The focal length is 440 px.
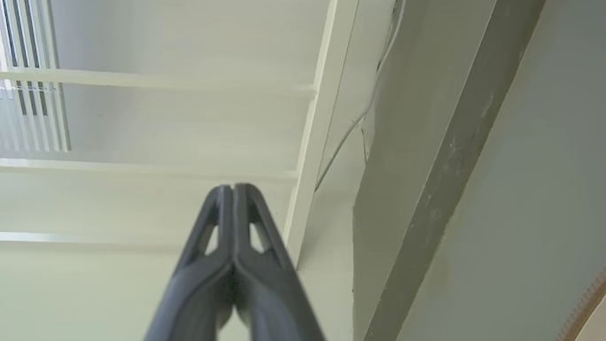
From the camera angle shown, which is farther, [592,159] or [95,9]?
[95,9]

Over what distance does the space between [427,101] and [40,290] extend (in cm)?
90.7

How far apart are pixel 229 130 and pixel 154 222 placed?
293 mm

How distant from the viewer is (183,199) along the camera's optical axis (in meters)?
1.02

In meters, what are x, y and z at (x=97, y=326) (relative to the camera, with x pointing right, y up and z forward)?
(-0.459, -0.356, 0.917)

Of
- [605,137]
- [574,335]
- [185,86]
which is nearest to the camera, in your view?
[574,335]

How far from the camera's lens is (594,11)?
0.59 meters

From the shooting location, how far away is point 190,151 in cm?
107.7

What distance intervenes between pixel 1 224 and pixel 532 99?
1063mm

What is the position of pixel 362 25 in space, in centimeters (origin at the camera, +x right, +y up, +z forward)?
(12.9, 32.0, 98.9)

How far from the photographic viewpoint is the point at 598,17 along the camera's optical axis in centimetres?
58.6

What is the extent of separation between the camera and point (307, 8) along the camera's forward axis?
3.129ft

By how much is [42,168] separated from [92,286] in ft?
1.03

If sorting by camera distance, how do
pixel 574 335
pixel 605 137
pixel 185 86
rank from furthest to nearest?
pixel 185 86
pixel 605 137
pixel 574 335

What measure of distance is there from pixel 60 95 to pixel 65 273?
41.0cm

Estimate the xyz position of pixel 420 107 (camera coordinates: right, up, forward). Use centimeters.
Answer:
(21.0, 11.5, 84.1)

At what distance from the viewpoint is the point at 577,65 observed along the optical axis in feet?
2.02

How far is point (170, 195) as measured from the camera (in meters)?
1.01

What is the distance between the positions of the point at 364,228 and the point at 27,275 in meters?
0.79

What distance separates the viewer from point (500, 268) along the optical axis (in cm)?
73.8

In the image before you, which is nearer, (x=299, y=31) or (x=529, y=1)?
(x=529, y=1)

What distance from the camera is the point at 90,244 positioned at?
94.2 cm
